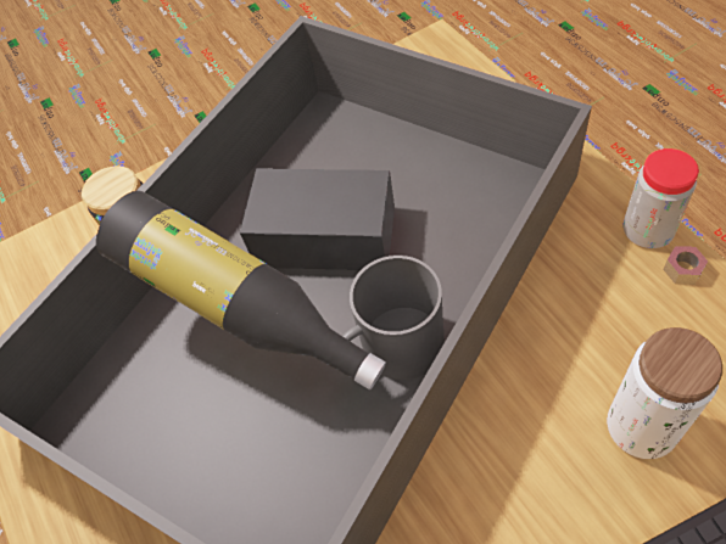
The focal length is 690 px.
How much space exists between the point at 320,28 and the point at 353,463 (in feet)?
1.805

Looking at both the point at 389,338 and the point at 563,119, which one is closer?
the point at 389,338

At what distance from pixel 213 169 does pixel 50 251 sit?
0.240 meters

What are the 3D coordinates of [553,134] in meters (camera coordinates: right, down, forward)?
(0.230, -0.166, 0.820)

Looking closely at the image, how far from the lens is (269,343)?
0.652 metres

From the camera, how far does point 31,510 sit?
2.354 feet

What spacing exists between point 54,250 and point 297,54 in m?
0.405

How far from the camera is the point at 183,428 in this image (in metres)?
0.742

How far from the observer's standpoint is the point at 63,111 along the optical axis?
84.18 inches

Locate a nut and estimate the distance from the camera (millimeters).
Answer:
(686, 257), 770 millimeters

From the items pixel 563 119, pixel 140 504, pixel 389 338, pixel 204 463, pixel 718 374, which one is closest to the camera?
pixel 718 374

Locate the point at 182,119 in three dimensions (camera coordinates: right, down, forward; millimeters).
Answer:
(-526, -444, 2056)

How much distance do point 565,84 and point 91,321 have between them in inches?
62.09

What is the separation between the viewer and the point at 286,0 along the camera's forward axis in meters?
2.314

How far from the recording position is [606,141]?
71.40 inches

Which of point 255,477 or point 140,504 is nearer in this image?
point 140,504

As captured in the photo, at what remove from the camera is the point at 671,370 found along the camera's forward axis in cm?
54.9

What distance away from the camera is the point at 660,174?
710 mm

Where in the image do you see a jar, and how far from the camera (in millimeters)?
[664, 392], 543 millimeters

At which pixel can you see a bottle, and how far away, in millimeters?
(224, 284), 648 millimeters
